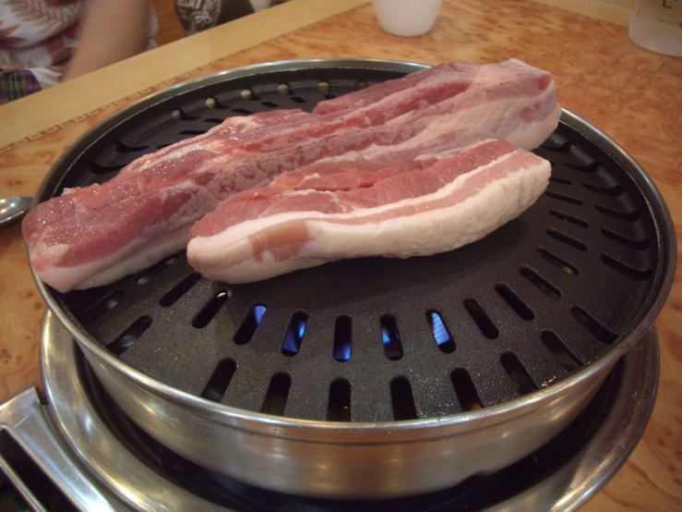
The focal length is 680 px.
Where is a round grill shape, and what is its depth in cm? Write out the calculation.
Pixel: (374, 318)
Edge pixels: (65, 323), (660, 304)
Apparent size = √((660 − 65)² + (323 − 304)²) = 595 px
Actual size ≈ 28.4 cm
Depth = focal length × actual size / apparent size = 680 × 28.4 / 595 = 32.5 cm
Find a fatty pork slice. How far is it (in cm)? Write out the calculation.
Pixel: (274, 150)
Edge pixels: (27, 242), (551, 76)
Apparent size = √((551 − 27)² + (242 − 76)²) = 550 px
Actual size ≈ 30.3 cm
Depth = focal length × actual size / apparent size = 680 × 30.3 / 550 = 37.5 cm
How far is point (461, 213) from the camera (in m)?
0.338
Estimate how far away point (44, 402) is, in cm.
35.1
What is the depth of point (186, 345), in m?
0.315
